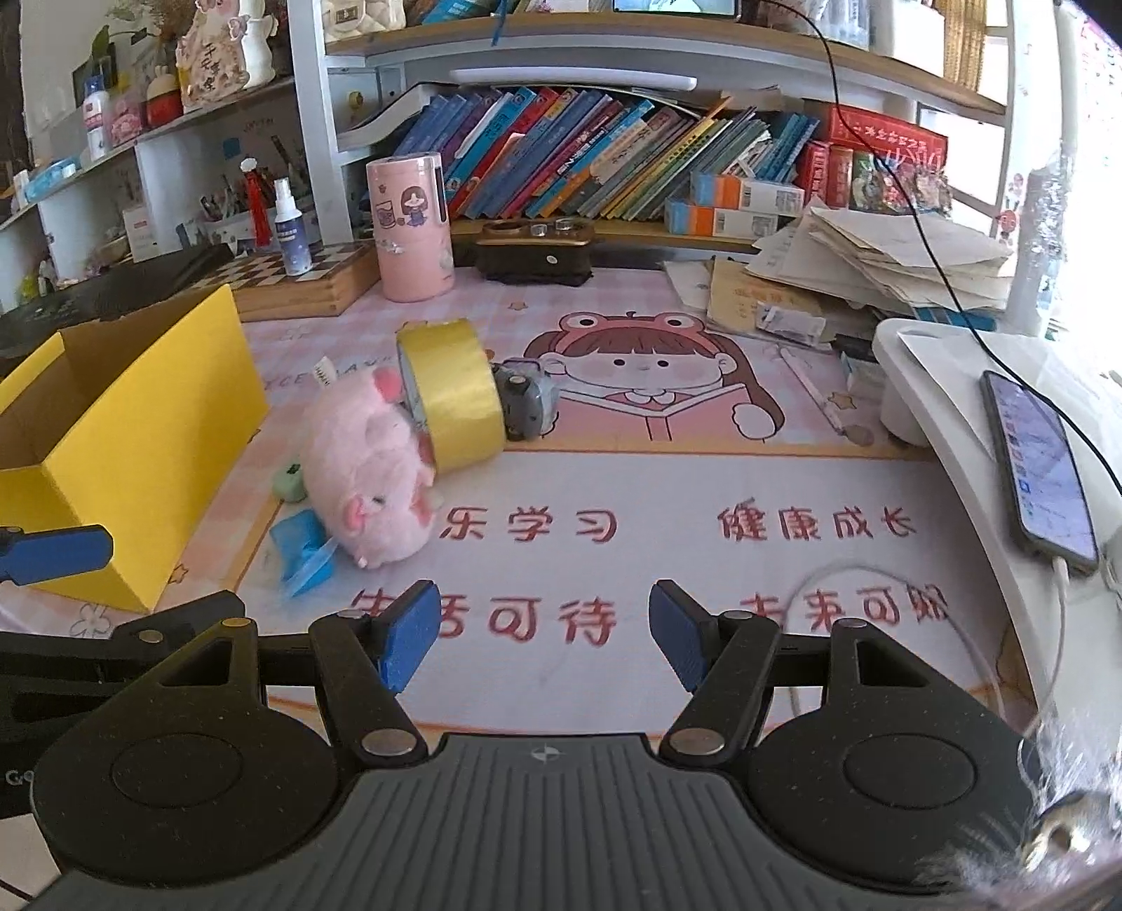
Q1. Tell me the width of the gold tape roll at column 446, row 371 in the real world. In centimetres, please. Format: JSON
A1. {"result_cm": 4.8}

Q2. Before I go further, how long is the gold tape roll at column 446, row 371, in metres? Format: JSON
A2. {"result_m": 0.085}

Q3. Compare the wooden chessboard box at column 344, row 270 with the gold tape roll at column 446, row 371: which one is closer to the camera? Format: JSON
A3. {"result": "gold tape roll"}

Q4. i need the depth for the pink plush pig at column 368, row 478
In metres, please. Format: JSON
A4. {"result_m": 0.251}

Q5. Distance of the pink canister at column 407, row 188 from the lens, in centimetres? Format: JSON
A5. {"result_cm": 47.2}

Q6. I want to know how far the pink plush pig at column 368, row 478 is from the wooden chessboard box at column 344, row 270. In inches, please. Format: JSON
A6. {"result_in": 15.6}

